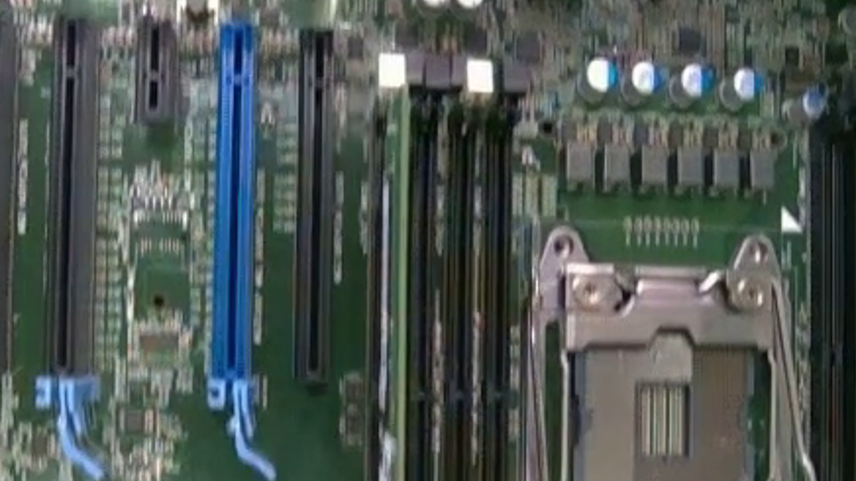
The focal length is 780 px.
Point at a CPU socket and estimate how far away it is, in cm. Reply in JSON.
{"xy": [668, 468], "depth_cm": 21.0}
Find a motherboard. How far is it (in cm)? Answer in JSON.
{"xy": [464, 218], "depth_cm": 20.6}
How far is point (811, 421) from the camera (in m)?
0.215
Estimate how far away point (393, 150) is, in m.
0.184
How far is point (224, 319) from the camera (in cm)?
19.5
